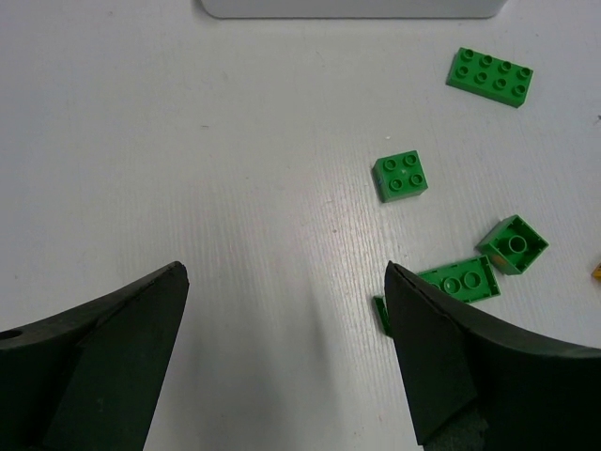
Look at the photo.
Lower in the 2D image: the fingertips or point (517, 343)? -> point (517, 343)
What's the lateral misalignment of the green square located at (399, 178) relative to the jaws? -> 7.9 centimeters right
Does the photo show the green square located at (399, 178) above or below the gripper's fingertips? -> above
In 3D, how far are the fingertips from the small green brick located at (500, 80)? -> 26.6 centimeters
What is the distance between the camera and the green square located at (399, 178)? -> 27.6 centimeters
